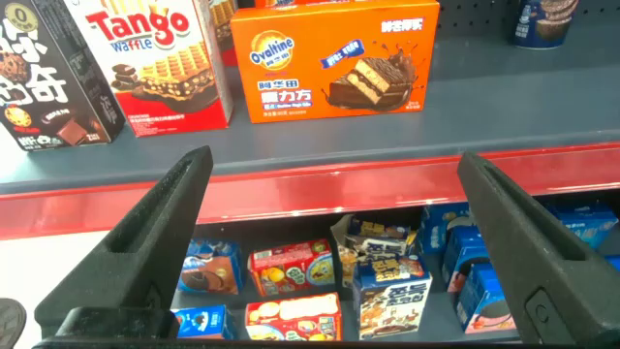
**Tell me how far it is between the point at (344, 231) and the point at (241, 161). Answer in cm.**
about 30.9 centimetres

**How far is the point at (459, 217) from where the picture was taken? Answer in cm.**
about 56.5 centimetres

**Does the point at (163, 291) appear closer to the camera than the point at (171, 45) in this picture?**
yep

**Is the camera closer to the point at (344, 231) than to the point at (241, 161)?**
nope

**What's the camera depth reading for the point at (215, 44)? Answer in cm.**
about 29.0 centimetres

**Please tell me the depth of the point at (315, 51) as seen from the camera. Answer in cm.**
about 27.6 centimetres

